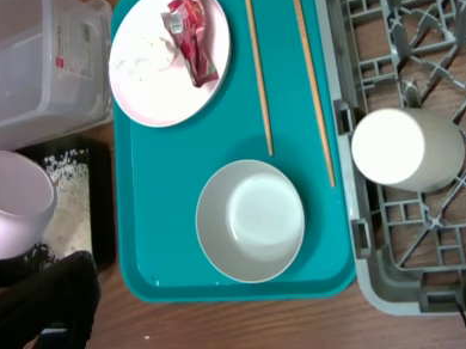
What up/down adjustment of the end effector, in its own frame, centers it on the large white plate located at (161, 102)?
down: 0.100 m
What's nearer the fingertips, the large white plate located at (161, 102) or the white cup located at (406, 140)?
the white cup
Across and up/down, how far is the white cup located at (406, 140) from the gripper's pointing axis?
right: 0.089 m, down: 0.049 m
